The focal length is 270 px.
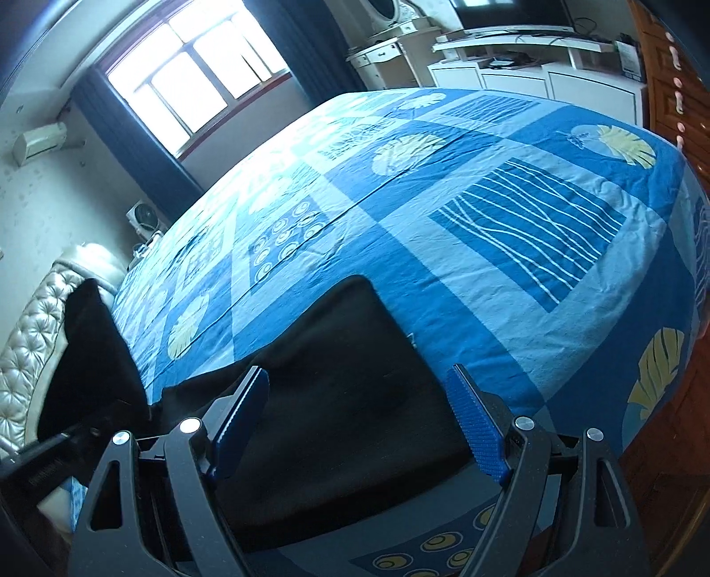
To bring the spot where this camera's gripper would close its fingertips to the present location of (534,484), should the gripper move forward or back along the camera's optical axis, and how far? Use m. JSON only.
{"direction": "back", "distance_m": 0.085}

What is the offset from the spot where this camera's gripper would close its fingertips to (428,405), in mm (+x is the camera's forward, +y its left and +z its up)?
(16, -39, -26)

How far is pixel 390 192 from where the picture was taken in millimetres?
326

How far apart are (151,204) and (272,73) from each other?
6.519ft

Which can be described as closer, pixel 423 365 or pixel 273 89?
pixel 423 365

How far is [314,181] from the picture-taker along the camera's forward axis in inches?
18.63

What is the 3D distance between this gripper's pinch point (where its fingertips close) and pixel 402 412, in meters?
0.044

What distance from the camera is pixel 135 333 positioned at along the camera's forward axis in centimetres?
59.4

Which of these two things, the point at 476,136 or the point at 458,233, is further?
the point at 476,136

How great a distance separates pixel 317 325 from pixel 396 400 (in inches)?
3.19

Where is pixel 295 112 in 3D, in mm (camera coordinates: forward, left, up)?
(2431, 703, 2031)

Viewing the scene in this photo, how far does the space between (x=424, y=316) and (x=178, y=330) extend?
0.427 m

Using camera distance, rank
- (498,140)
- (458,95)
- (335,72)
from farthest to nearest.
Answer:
(335,72) > (458,95) > (498,140)

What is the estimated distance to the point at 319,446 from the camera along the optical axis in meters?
0.150

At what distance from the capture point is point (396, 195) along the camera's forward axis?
315mm

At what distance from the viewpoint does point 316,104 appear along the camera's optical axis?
2.339 meters

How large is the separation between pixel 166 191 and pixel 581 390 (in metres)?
3.321

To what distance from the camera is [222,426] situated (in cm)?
7.1

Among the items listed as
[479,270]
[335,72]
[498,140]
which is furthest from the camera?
[335,72]

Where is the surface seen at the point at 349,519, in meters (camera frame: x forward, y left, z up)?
(0.132, 0.006, -0.143)

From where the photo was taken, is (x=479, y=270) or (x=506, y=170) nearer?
(x=479, y=270)

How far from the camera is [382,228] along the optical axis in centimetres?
28.8

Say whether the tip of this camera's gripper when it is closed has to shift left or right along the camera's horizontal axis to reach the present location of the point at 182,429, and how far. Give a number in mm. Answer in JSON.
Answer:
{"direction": "left", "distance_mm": 55}

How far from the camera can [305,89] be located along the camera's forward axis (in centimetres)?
220.2

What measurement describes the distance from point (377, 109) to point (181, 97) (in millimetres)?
2926

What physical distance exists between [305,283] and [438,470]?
229 millimetres

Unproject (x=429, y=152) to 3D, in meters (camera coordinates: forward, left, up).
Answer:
(0.346, -0.102, 0.211)
